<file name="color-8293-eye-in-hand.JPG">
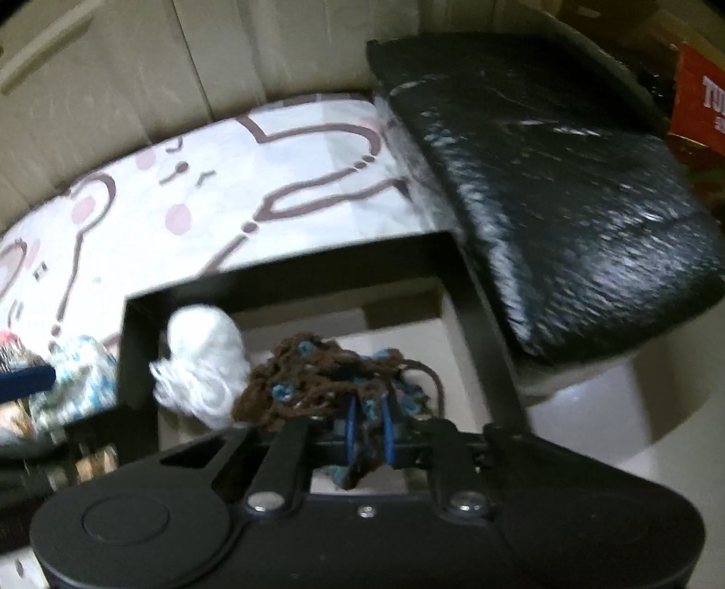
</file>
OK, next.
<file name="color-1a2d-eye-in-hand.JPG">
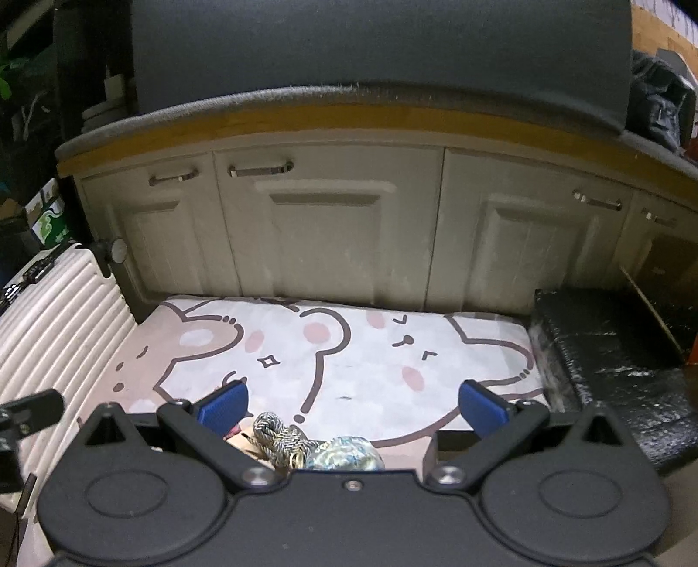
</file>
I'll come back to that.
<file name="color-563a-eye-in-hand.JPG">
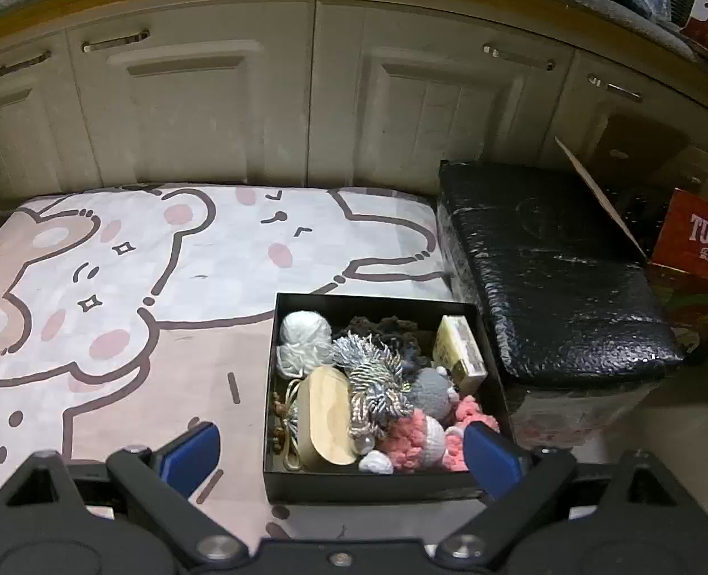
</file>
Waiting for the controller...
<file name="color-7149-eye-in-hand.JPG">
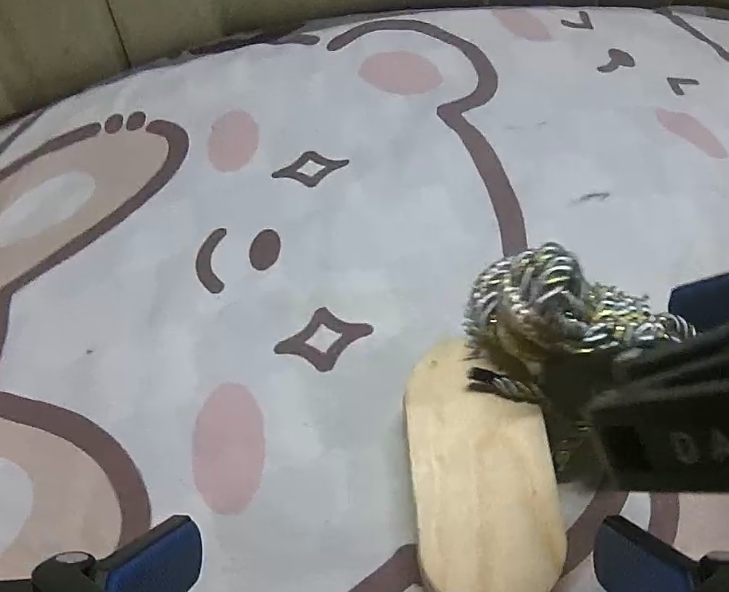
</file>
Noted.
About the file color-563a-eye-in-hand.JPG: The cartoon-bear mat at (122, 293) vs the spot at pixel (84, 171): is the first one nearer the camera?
Yep

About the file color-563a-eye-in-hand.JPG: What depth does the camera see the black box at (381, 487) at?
29.2 centimetres

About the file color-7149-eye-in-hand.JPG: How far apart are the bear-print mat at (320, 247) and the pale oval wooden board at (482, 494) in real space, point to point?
13.5 centimetres

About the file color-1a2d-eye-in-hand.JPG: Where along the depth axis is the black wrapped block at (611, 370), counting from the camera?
34.7 centimetres

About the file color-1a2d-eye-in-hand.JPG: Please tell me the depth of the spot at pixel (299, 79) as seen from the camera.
33.5 centimetres

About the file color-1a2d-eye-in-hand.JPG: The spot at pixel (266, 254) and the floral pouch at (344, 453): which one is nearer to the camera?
The floral pouch at (344, 453)

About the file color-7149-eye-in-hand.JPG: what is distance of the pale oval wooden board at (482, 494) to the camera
16.3 centimetres

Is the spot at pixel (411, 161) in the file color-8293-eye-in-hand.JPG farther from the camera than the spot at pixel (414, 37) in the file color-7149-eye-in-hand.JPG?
Nope

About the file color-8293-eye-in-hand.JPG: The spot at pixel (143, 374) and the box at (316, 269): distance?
12.1 centimetres

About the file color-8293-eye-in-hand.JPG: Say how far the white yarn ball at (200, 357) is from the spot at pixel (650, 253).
28.0 centimetres

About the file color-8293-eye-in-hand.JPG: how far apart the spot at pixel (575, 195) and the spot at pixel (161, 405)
28.9 centimetres

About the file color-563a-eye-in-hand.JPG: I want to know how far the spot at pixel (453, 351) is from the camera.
38.7 centimetres

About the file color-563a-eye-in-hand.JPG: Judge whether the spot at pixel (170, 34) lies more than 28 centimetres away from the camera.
Yep

